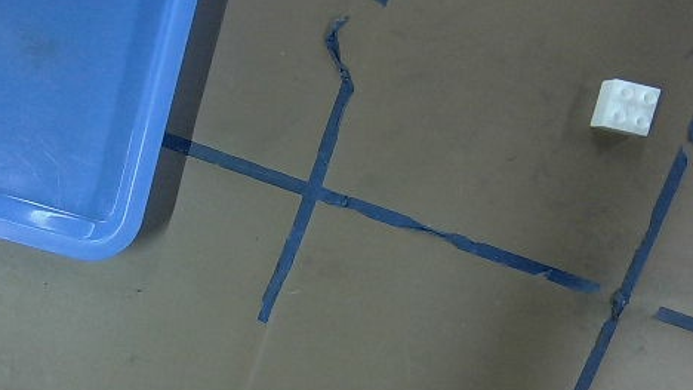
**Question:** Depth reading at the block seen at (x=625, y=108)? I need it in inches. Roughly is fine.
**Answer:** 18 in

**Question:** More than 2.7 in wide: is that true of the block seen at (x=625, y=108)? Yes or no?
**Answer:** no

